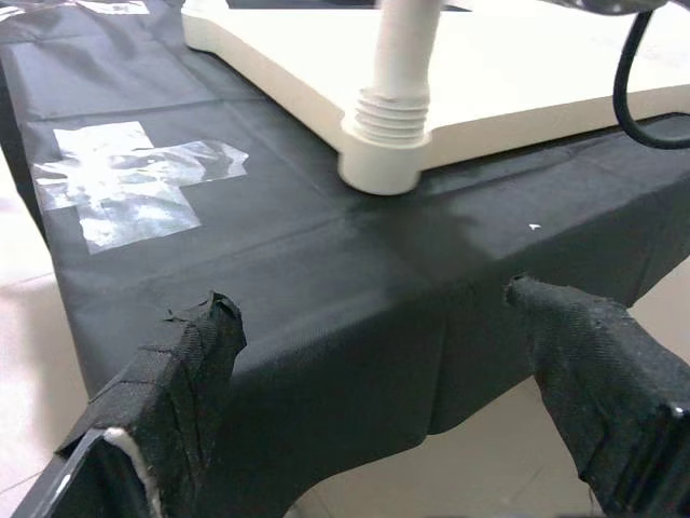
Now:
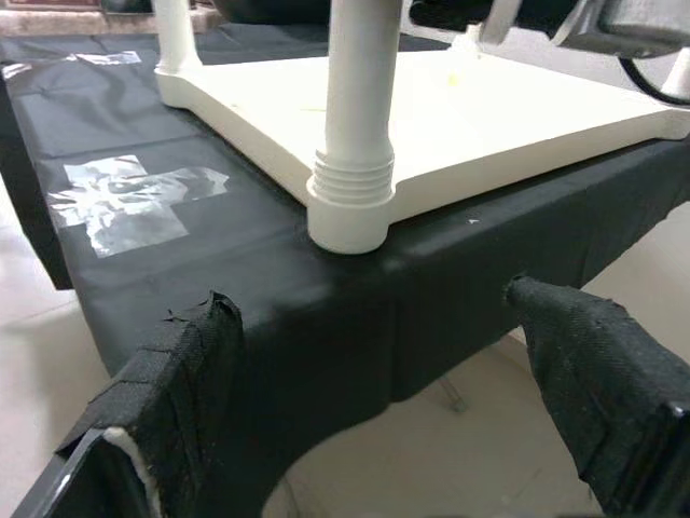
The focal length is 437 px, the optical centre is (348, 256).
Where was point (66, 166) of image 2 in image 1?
[57, 132]
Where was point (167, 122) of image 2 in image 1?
[177, 85]
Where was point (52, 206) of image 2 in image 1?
[37, 181]
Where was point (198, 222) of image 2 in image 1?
[212, 210]
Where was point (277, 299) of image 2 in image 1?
[310, 321]
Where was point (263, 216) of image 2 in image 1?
[290, 207]
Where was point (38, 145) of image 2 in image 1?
[26, 103]
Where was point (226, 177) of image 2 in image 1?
[246, 156]
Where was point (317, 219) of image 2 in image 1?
moved
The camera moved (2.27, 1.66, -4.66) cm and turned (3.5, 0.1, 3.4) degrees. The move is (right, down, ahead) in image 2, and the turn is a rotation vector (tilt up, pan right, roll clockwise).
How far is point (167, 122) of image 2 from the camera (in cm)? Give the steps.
Same point in image 1: (177, 85)
Lens distortion: small
Corrected for the turn = (177, 85) rotated by (-3.5, -0.1, -3.4) degrees = (171, 125)
Shift in x = 171 - 167 = 4 px, too small to triangulate
Estimated depth ≈ 43.3 cm
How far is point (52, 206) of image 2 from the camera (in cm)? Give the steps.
Same point in image 1: (37, 181)
Lens distortion: small
Corrected for the turn = (37, 181) rotated by (-3.5, -0.1, -3.4) degrees = (35, 227)
Shift in y = 227 - 206 = 21 px
Pixels from centre = 227 - 256 = -29 px
Depth = (focal length · move down - pixels from centre · move ahead) / shift = (437 · 1.66 - (-29) · (-4.66)) / 21 = (725.42 - 135.14) / 21 = 590.28 / 21 = 28.1 cm
